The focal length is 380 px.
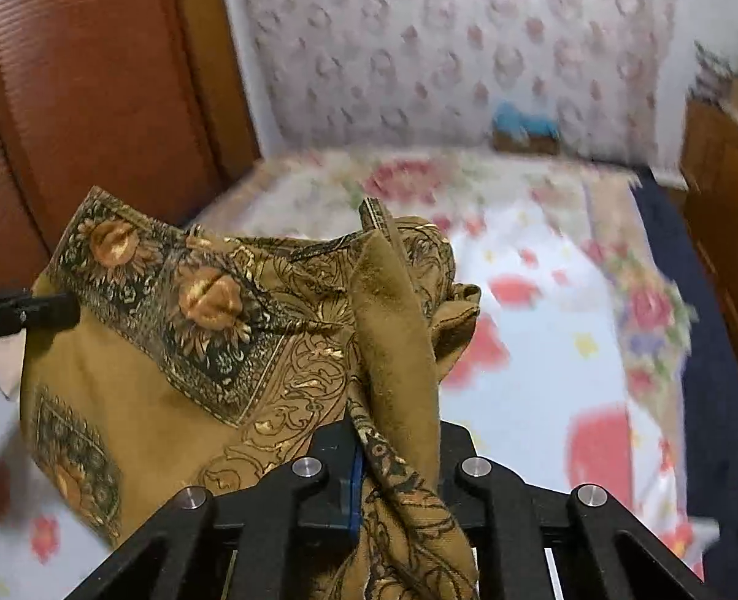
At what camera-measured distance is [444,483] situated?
0.259 ft

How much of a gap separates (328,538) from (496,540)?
0.034 m

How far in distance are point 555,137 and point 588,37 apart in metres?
0.549

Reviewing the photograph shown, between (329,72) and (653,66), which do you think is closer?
(653,66)

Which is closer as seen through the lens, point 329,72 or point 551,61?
point 551,61

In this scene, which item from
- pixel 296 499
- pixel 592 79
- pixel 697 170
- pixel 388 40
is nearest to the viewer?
pixel 296 499

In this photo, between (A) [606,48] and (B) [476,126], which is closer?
(A) [606,48]

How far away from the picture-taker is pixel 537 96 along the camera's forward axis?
149.1cm

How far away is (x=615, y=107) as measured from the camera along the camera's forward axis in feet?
4.434

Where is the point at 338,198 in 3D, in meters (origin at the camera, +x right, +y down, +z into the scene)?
(-0.093, -0.308, 1.133)

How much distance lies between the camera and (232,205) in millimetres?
1181

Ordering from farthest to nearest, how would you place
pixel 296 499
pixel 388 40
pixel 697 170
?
pixel 388 40
pixel 697 170
pixel 296 499

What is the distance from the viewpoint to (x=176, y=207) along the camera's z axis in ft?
3.925

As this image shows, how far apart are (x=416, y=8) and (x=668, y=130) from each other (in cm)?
135.3

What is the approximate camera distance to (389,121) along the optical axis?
1844 millimetres

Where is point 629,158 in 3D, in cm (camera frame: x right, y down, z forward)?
(126.9, -70.3, 146.7)

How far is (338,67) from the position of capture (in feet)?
5.664

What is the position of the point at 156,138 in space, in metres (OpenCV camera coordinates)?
(-0.718, -0.533, 1.054)

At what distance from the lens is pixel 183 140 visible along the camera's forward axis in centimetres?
116.2

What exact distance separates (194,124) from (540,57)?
59.24 inches

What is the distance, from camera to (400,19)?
1.465m

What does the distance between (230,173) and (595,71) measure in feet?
5.638

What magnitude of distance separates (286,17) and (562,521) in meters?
2.233
